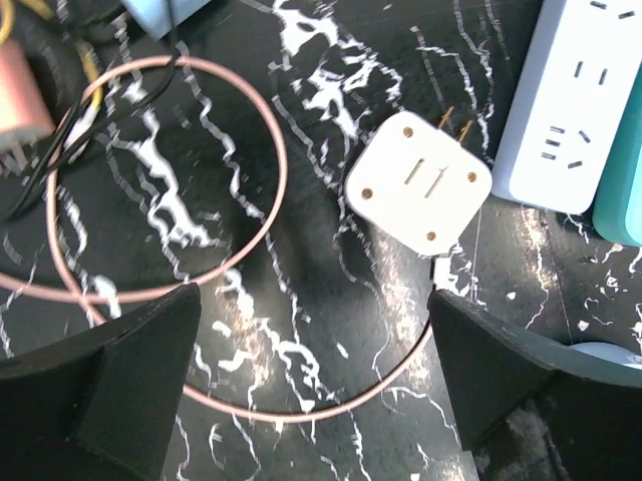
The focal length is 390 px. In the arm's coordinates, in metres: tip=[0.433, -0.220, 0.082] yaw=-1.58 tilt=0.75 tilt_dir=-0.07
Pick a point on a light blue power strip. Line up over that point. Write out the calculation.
Light blue power strip: pixel (618, 200)
Where the gripper would land: (311, 265)
Gap right in the picture ≈ 0.153 m
Gap up in the picture ≈ 0.038 m
Picture right, in the arm's axes = (cos(yaw), sin(yaw)) = (cos(-1.58), sin(-1.58)) = (-0.009, -1.000)
Picture up, in the arm's axes = (-sin(yaw), cos(yaw)) = (1.000, -0.009)
Move = gap right × picture right + gap up × picture up = 0.153 × (-0.009, -1.000) + 0.038 × (1.000, -0.009) = (0.037, -0.153) m
Goal = tip + move = (0.433, -0.220) + (0.037, -0.153) = (0.470, -0.373) m
Distance to move = √(0.037² + (-0.153)²) = 0.157 m
Lined up already (within 0.02 m)? 0.157 ≥ 0.02, so no
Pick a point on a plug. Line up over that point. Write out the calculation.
Plug: pixel (415, 184)
Where the gripper would land: (311, 265)
Gap right in the picture ≈ 0.052 m
Gap up in the picture ≈ 0.044 m
Picture right, in the arm's axes = (cos(yaw), sin(yaw)) = (cos(-1.58), sin(-1.58)) = (-0.009, -1.000)
Picture up, in the arm's axes = (-sin(yaw), cos(yaw)) = (1.000, -0.009)
Move = gap right × picture right + gap up × picture up = 0.052 × (-0.009, -1.000) + 0.044 × (1.000, -0.009) = (0.044, -0.052) m
Goal = tip + move = (0.433, -0.220) + (0.044, -0.052) = (0.477, -0.272) m
Distance to move = √(0.044² + (-0.052)²) = 0.068 m
Lined up already (within 0.02 m)? 0.068 ≥ 0.02, so no
